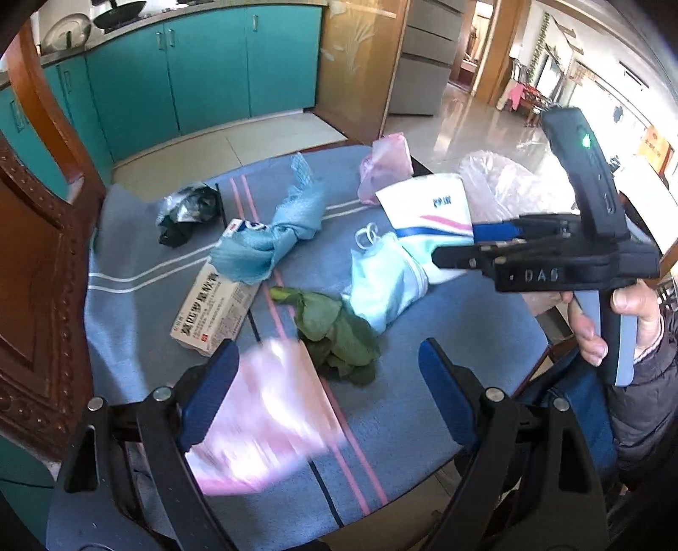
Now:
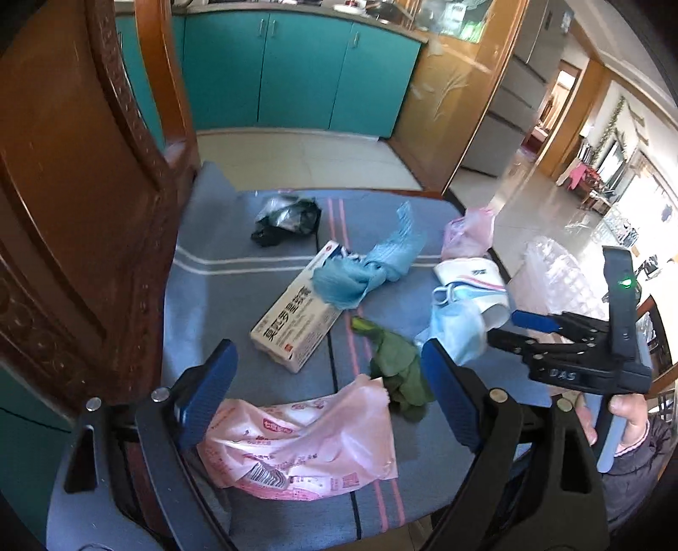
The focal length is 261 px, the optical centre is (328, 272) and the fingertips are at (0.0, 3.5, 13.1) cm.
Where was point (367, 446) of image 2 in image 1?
[302, 417]
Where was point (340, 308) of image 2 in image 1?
[252, 283]
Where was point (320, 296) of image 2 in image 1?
[227, 277]
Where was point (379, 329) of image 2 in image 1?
[297, 294]
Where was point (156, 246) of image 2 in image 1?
[66, 278]
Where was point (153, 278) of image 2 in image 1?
[69, 307]
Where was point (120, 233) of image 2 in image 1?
[30, 276]
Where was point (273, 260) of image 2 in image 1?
[187, 256]
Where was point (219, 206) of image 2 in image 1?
[130, 223]
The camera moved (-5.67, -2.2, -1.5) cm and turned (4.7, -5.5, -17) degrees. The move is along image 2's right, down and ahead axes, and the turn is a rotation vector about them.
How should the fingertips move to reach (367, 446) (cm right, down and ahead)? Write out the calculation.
Same point in image 1: (302, 417)
Lens distortion: too large to triangulate
Depth by eye ~ 13.3 cm
Right of the camera ~ 2.4 cm
Down from the camera ~ 10.7 cm
From the fingertips = (right, down, depth) - fingertips = (2.4, 10.7, 13.3) - (0.0, 3.5, 13.1) = (2.4, 7.2, 0.2) cm
Between the fingers? no
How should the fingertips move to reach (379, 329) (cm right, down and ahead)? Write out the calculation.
Same point in image 1: (297, 294)
Lens distortion: small
Without the rotation = (297, 294) rotated by (-4.7, 5.5, 17) degrees = (313, 309)
Shift in x = 313 - 379 = -66 px
Pixels from centre = 313 - 328 = -15 px
Depth = (focal length * move right - pixels from centre * move ahead) / shift = (261 * (-5.67) - (-15) * (-1.5)) / (-66) = (-1479.87 - 22.5) / (-66) = -1502.37 / (-66) = 22.8 cm
Right of the camera ~ 4.6 cm
Down from the camera ~ 5.1 cm
From the fingertips = (right, down, depth) - fingertips = (4.6, 5.1, 22.8) - (0.0, 3.5, 13.1) = (4.6, 1.6, 9.7) cm
Between the fingers? no
